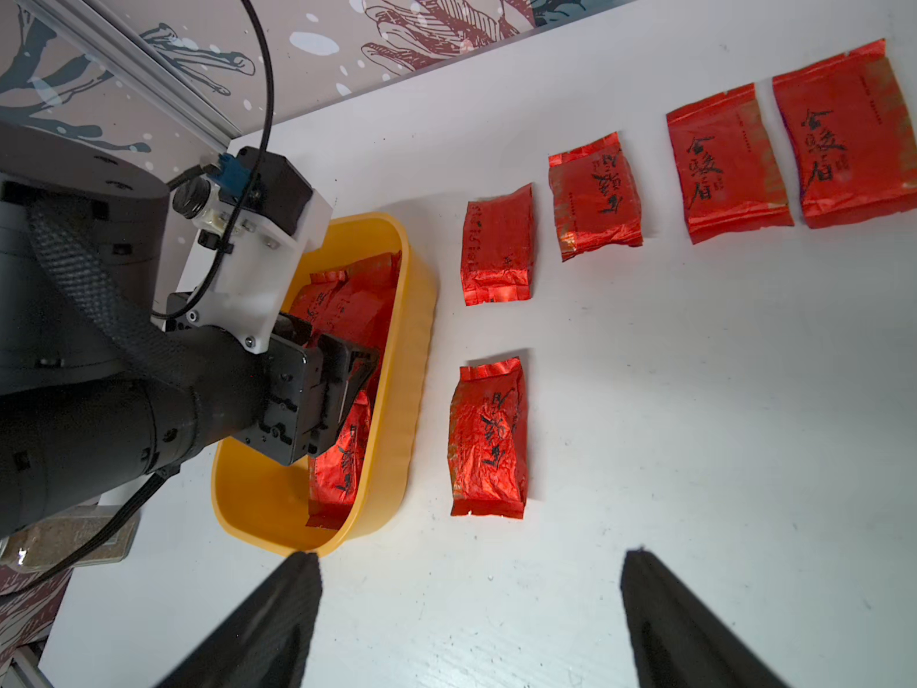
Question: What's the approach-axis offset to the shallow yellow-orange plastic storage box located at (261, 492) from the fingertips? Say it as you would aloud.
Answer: Eighteen centimetres

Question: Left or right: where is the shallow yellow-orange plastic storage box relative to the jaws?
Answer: Left

